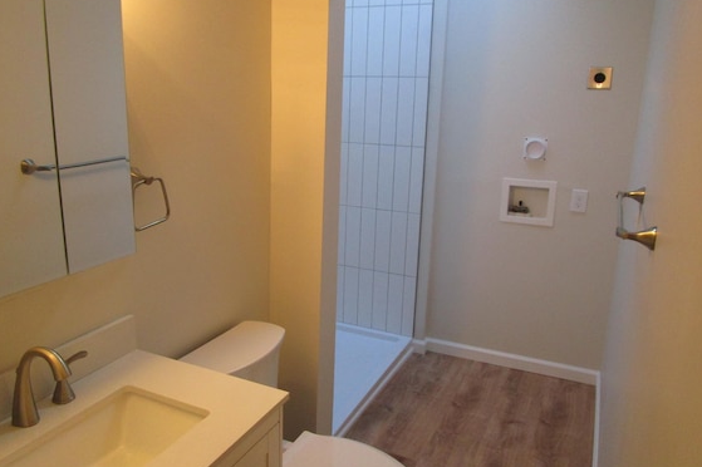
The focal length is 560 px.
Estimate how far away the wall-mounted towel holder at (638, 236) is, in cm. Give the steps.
Edges: (645, 187), (645, 247)
Real span ~ 14.8 cm
Span in the image = 247 - 187 = 60 px
Depth = focal length * real span / span in the image = 560 * 14.8 / 60 = 138.1 cm
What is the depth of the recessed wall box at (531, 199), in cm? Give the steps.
Edges: (500, 202), (555, 202)
Real span ~ 29.7 cm
Span in the image = 555 - 500 = 55 px
Depth = focal length * real span / span in the image = 560 * 29.7 / 55 = 302.4 cm
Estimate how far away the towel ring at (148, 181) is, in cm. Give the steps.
Edges: (135, 167), (140, 232)
Real span ~ 17.5 cm
Span in the image = sqrt((140 - 135)**2 + (232 - 167)**2) = 65 px
Depth = focal length * real span / span in the image = 560 * 17.5 / 65 = 150.8 cm
